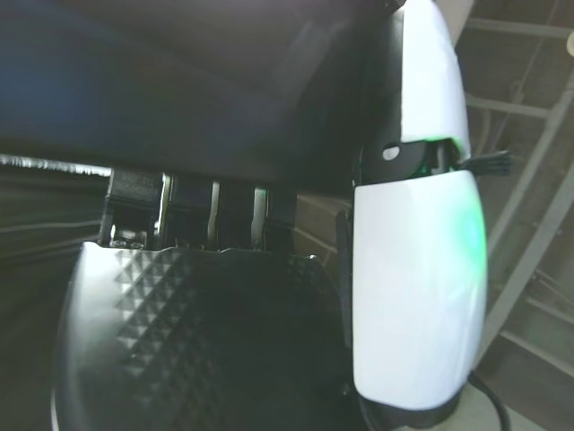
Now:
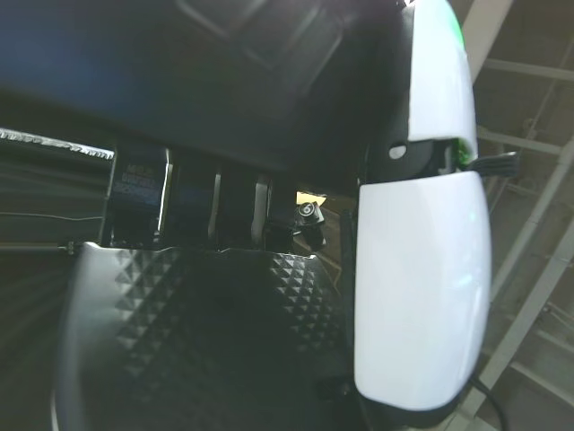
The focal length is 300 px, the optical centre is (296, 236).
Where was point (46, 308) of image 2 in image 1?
out of view
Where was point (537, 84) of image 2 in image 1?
[523, 43]
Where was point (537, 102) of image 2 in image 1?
[523, 63]
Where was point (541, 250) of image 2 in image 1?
[529, 218]
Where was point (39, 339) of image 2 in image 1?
out of view
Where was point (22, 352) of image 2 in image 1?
out of view
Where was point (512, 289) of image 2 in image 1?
[501, 259]
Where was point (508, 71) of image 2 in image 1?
[493, 30]
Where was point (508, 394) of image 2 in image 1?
[498, 361]
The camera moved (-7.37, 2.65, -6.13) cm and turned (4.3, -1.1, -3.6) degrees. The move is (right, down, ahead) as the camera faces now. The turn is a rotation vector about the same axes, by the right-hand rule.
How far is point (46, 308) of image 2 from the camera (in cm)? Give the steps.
Same point in image 1: out of view, so can't triangulate
Depth: about 46.5 cm
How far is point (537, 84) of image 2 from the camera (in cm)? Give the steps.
Same point in image 1: (523, 43)
Lens distortion: too large to triangulate
Depth: about 174.1 cm
